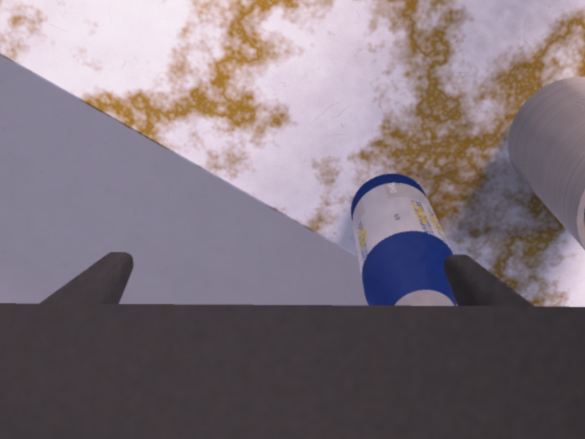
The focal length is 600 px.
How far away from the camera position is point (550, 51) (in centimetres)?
33.2

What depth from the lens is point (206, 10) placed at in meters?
0.33

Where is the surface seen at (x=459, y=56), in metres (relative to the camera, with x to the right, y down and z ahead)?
(0.093, -0.091, 0.334)

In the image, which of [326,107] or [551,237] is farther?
[551,237]

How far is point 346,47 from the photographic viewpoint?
0.33m

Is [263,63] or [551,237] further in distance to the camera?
[551,237]

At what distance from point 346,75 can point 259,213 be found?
2.666 ft

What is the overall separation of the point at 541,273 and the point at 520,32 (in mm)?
158

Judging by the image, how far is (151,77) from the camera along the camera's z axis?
34.2 centimetres

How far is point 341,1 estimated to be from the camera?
32.2 cm

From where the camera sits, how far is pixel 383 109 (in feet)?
1.14

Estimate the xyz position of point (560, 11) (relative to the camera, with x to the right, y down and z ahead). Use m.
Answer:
(0.146, -0.113, 0.323)

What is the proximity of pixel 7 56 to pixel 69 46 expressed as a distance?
0.04 metres

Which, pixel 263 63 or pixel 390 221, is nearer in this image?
pixel 390 221

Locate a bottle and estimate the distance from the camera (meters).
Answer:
(399, 244), 0.286 meters

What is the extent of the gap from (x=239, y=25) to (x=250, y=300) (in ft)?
3.09

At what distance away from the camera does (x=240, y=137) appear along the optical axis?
0.36 meters

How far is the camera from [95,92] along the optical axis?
0.35 metres
